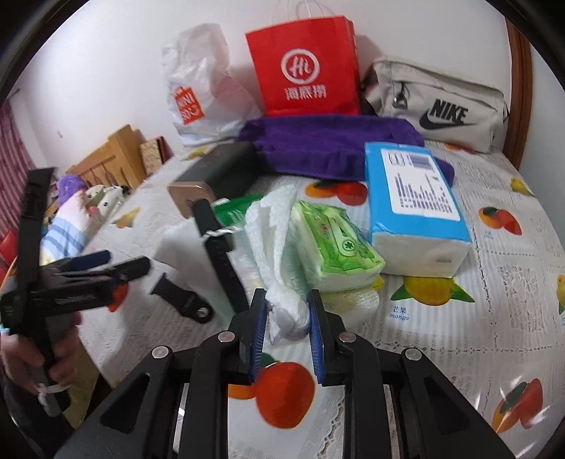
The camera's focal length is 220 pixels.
the blue tissue pack near (x=413, y=198) range from camera ... 160 millimetres.
depth reading for the long black strap near (x=215, y=247) ... 181 millimetres.
the purple towel near (x=328, y=141) observed depth ... 385 millimetres.
front-most of the green wet-wipe pack near (x=339, y=244), the grey Nike bag near (x=438, y=106) ... The green wet-wipe pack.
Euclidean distance the blue tissue pack near (x=413, y=198) to the purple towel near (x=328, y=141) ... 274 millimetres.
measured distance the green wet-wipe pack near (x=339, y=244) to the long black strap near (x=215, y=247) ... 104 millimetres.
the white textured towel near (x=268, y=233) camera range ... 121 millimetres.
